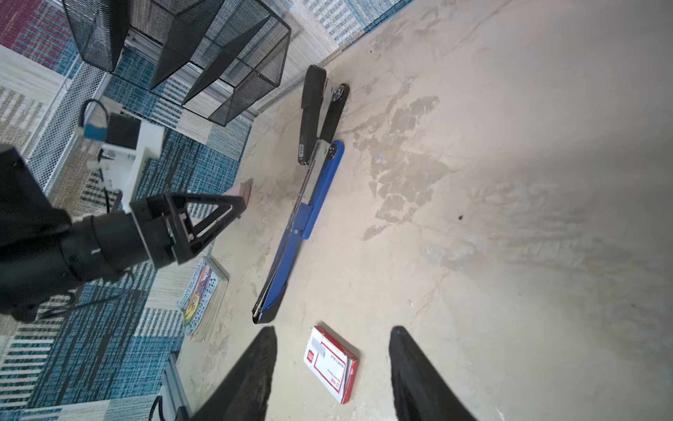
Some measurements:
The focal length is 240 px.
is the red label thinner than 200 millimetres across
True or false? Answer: True.
